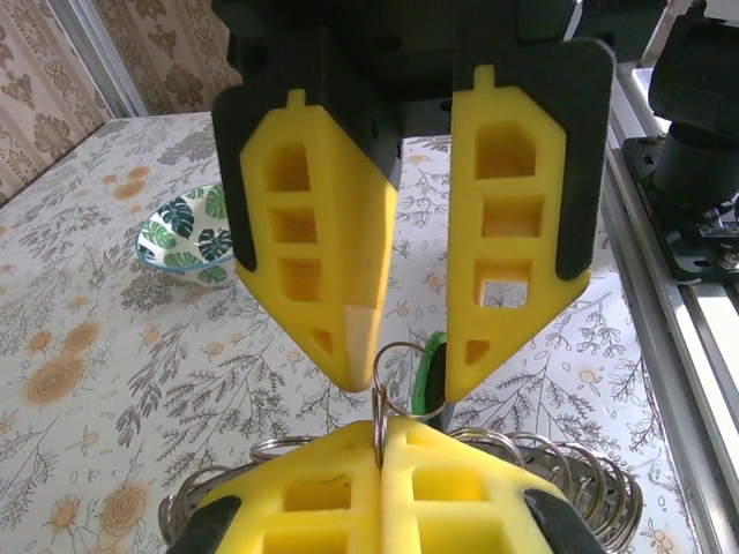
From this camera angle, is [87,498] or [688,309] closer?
[87,498]

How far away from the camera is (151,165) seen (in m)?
0.594

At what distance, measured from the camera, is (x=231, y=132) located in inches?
3.69

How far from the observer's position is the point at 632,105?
0.525m

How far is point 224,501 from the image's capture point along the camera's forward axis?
0.063 metres

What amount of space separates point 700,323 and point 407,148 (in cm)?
34.3

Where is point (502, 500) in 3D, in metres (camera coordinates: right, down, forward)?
(0.018, 0.031, 0.062)

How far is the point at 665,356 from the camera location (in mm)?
294

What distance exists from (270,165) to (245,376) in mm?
262

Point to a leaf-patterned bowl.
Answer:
[185,237]

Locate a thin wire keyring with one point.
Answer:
(380, 398)

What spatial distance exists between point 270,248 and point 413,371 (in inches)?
9.06

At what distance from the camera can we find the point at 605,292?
334mm

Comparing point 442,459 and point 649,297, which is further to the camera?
point 649,297

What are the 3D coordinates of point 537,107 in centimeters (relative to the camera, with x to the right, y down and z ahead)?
(2.8, -2.9, 7.6)

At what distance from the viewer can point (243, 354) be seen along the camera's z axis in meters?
0.342

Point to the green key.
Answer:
(431, 367)

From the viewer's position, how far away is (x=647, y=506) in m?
0.231

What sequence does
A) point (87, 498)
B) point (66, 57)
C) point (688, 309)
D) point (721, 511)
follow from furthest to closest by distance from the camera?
1. point (66, 57)
2. point (688, 309)
3. point (87, 498)
4. point (721, 511)

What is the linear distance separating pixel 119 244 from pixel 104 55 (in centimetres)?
42.5
